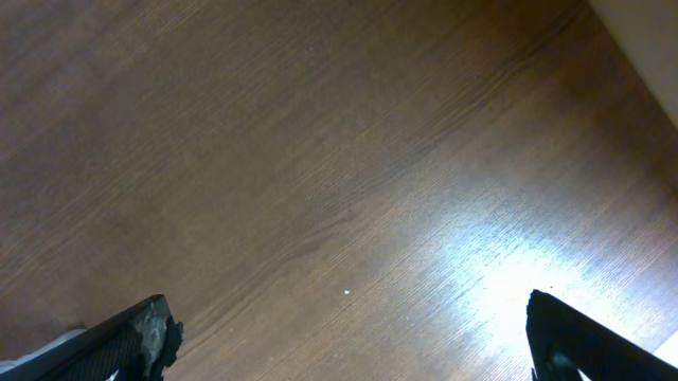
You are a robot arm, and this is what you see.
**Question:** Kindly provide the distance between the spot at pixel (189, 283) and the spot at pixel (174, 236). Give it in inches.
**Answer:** approximately 2.1 in

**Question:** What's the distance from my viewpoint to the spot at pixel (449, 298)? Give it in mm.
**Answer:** approximately 395 mm

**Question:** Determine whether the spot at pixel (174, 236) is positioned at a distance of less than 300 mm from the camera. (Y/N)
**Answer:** N

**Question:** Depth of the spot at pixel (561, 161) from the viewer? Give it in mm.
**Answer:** approximately 405 mm

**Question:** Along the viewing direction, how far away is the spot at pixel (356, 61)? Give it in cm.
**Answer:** approximately 37.8 cm

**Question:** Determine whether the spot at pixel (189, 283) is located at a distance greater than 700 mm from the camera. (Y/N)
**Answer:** N

